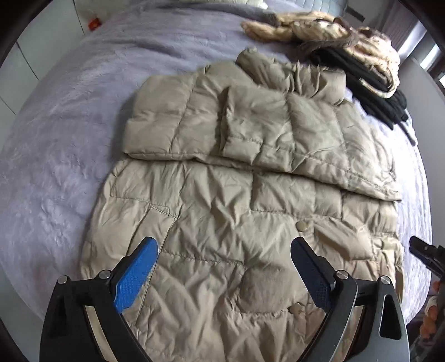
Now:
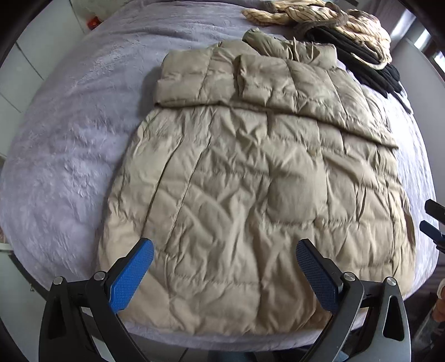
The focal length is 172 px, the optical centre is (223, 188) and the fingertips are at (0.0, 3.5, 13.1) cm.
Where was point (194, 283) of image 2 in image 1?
[163, 355]
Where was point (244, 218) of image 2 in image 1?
[213, 306]
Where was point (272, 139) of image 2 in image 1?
[255, 214]
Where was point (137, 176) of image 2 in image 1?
[103, 250]
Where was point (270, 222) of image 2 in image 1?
[240, 312]
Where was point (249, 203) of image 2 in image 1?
[220, 291]
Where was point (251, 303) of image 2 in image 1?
out of view
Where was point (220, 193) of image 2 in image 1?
[188, 279]
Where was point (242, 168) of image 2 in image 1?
[213, 256]
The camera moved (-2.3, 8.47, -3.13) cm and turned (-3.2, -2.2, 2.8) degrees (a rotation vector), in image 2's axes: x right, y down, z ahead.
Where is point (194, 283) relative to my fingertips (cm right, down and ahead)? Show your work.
Same point in image 1: (163, 355)
Lens distortion: too large to triangulate
Estimated depth: about 15.7 cm
Right of the camera: about -3.1 cm
Down from the camera: about 9.9 cm
Offset = (right, down, depth) - fingertips = (-3.1, 9.9, 15.7) - (0.0, 3.5, 13.1) = (-3.1, 6.4, 2.6) cm
Between the fingers? no
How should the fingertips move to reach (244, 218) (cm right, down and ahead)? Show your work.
Same point in image 1: (213, 306)
Lens distortion: too large to triangulate
Estimated depth: about 18.9 cm
Right of the camera = (x - centre x) * depth / focal length = (244 - 223) * 18.9 / 172 = 2.3 cm
Down from the camera = (y - centre y) * depth / focal length = (218 - 188) * 18.9 / 172 = 3.3 cm
Offset = (right, down, depth) - fingertips = (2.3, 3.3, 18.9) - (0.0, 3.5, 13.1) = (2.3, -0.2, 5.8) cm
Between the fingers? no
